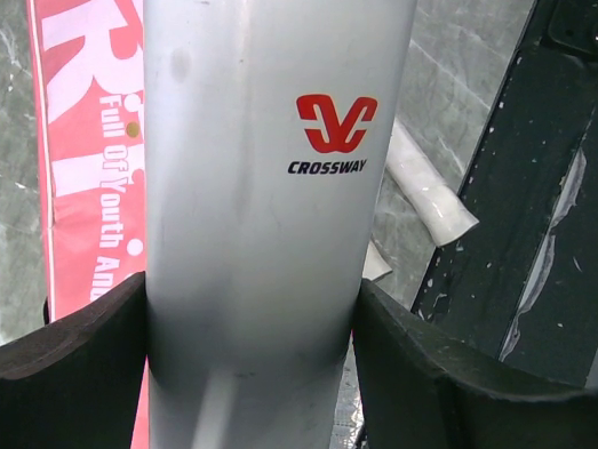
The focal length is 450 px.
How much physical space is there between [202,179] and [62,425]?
0.178ft

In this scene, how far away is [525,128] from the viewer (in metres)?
0.33

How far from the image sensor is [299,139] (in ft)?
0.30

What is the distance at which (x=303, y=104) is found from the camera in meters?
0.09

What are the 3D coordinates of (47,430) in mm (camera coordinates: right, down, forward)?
(-42, 35, 72)

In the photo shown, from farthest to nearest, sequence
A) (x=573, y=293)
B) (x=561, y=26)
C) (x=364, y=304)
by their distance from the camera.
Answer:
(x=561, y=26) > (x=573, y=293) > (x=364, y=304)

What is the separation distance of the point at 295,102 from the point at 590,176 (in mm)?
309

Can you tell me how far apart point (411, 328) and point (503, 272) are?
0.24 m

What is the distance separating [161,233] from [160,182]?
0.01 metres

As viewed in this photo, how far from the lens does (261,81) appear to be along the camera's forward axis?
88mm

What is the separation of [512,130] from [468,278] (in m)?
0.11

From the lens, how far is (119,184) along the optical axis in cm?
31.8

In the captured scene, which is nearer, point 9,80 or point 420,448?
point 420,448

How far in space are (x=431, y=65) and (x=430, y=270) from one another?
0.15 metres

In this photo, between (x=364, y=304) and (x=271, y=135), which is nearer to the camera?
(x=271, y=135)

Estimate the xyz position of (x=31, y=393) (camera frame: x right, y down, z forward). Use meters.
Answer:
(-0.042, 0.026, 0.067)

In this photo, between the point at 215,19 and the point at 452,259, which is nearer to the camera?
the point at 215,19

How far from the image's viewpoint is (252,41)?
8.5 cm

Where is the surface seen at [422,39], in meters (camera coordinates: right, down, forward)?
(0.094, -0.142, 0.349)

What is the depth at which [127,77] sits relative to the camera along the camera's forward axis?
32.0cm

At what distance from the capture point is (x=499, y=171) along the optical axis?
12.89 inches

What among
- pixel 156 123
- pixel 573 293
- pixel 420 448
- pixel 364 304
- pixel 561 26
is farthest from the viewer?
pixel 561 26

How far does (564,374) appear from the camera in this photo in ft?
0.98
